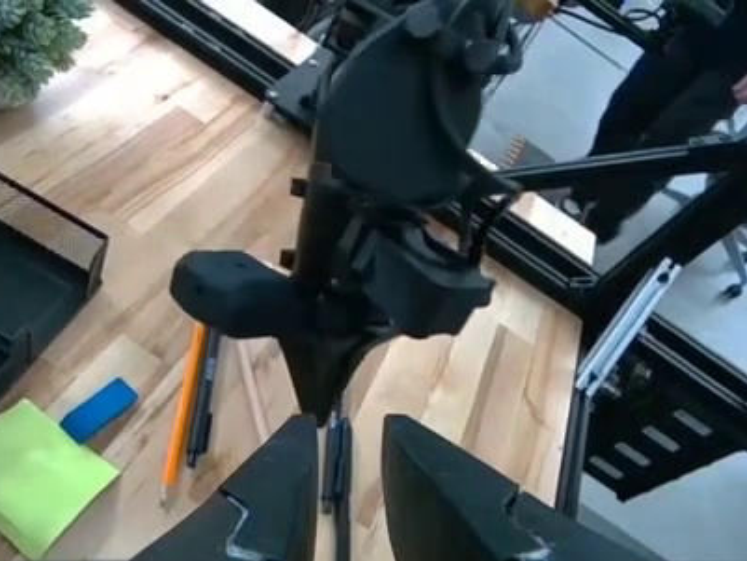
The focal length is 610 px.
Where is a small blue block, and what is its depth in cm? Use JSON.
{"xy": [112, 399], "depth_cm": 39.0}
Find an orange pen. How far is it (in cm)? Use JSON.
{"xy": [179, 435], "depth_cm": 39.8}
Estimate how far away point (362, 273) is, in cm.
27.6
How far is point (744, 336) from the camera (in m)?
2.611
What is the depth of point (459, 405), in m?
0.520
